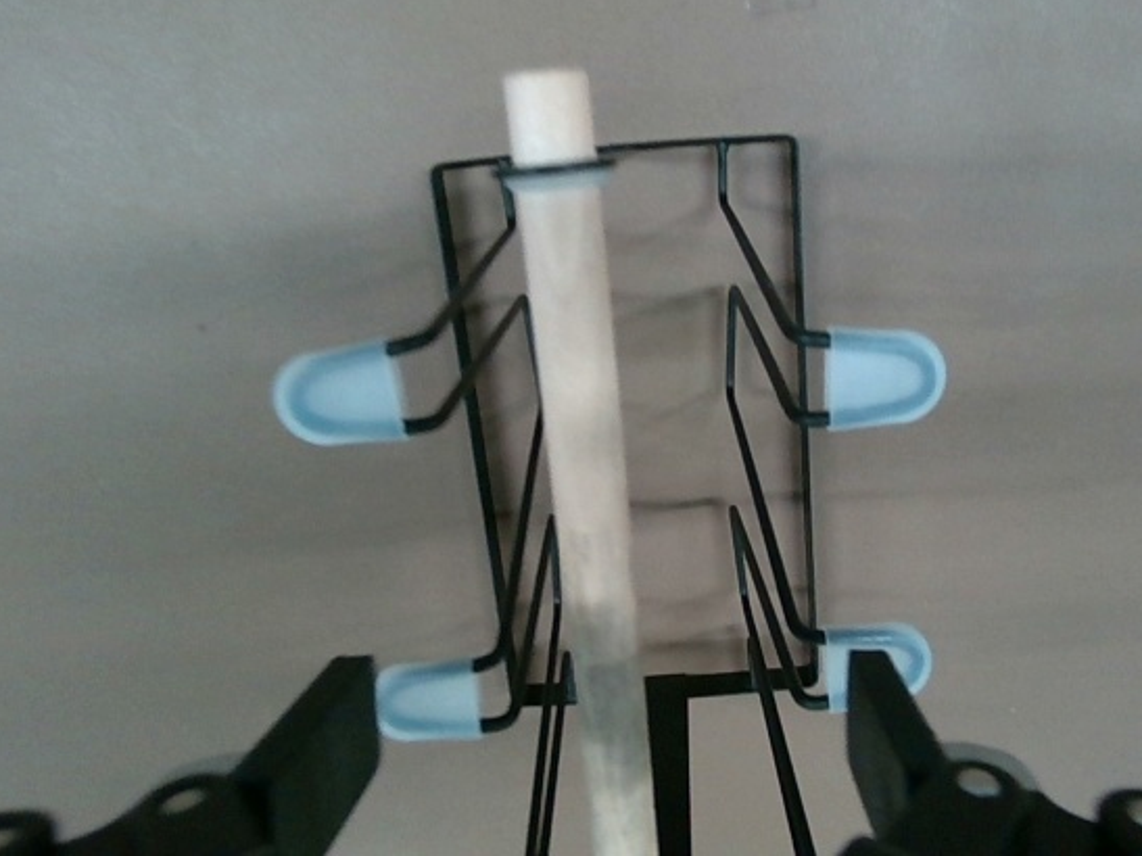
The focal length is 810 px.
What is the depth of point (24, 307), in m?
0.309
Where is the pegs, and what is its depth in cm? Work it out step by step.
Pixel: (349, 397)
Opposite edges: (275, 407), (401, 388)
Apparent size = √((401 − 275)² + (407 − 388)²) = 127 px
Real size ≈ 2.5 cm
Depth = focal length × real size ÷ apparent size = 810 × 2.5 ÷ 127 = 15.9 cm
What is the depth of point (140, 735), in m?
0.363
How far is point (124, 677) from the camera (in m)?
0.354
